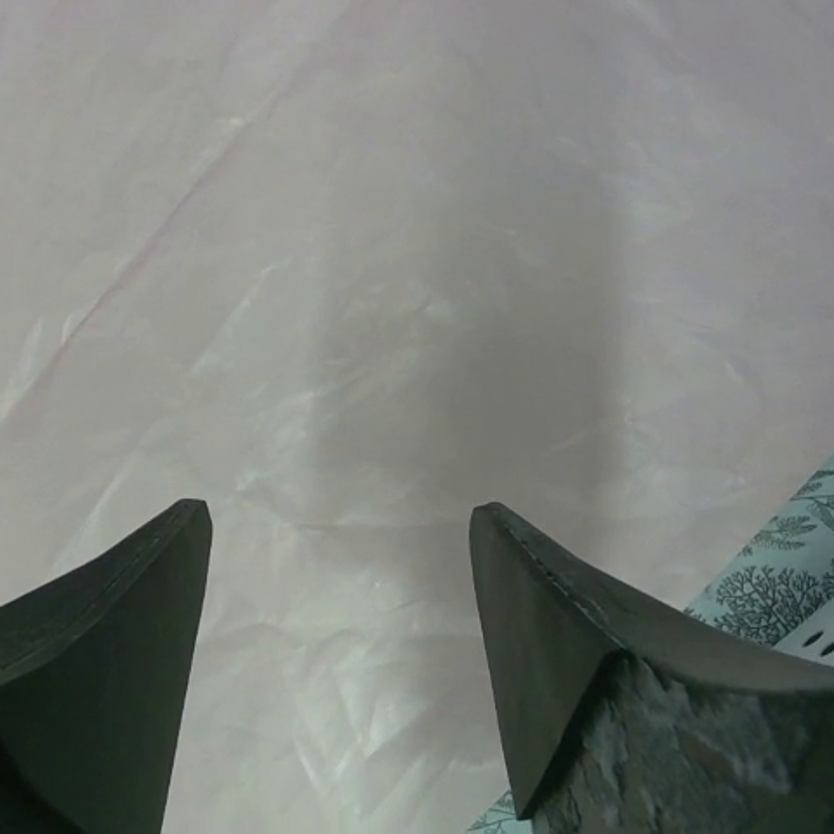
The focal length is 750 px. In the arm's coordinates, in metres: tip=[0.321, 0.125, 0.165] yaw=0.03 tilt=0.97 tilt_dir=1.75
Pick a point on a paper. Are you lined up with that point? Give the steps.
Paper: pixel (348, 268)
Going straight down, the gripper lands at: (427, 501)
Error right in the image ≈ -0.031 m
Error up in the image ≈ 0.097 m
Image right, in the arm's axes = (cos(yaw), sin(yaw)) = (cos(0.03), sin(0.03)) = (1.000, 0.030)
Image up, in the arm's axes = (-sin(yaw), cos(yaw)) = (-0.030, 1.000)
Move = error right × image right + error up × image up = -0.031 × (1.000, 0.030) + 0.097 × (-0.030, 1.000) = (-0.034, 0.096) m
New position = tip + move = (0.321, 0.125) + (-0.034, 0.096) = (0.287, 0.221) m
Length of the move = √((-0.034)² + 0.096²) = 0.102 m
Lined up (within 0.02 m)? 0.102 ≥ 0.02, so no
